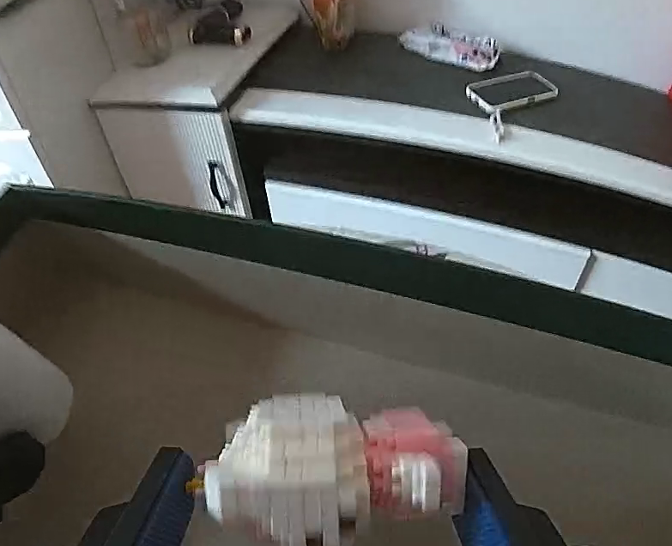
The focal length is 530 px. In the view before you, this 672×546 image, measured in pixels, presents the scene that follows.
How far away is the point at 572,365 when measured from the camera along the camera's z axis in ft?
0.487

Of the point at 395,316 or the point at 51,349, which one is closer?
the point at 395,316

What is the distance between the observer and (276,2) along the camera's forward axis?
1004 millimetres

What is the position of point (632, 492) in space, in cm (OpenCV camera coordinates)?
(9.4, 6.6, 13.7)

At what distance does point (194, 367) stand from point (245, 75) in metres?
0.839

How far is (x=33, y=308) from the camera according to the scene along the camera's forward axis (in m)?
0.189

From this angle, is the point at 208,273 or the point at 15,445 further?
the point at 208,273

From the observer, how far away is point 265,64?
928 mm

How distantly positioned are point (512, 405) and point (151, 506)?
11.6cm

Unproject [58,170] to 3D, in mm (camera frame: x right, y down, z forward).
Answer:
(-495, -195, 851)

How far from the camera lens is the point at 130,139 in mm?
927

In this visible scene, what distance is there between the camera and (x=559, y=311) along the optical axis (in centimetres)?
14.0

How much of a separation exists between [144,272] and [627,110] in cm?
91.2

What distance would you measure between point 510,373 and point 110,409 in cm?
13.3

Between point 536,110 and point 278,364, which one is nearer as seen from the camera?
point 278,364

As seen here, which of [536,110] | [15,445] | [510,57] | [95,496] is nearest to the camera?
[15,445]

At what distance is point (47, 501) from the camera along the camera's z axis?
0.144 metres

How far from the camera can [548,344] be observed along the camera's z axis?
0.483 ft

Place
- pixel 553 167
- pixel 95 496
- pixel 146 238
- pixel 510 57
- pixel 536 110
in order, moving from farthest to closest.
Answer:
pixel 510 57, pixel 536 110, pixel 553 167, pixel 146 238, pixel 95 496

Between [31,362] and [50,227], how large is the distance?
72 mm

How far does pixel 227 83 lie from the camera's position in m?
0.838

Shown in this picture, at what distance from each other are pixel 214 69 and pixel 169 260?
0.784 meters

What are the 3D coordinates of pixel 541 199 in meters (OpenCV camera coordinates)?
(0.324, -0.121, 0.792)
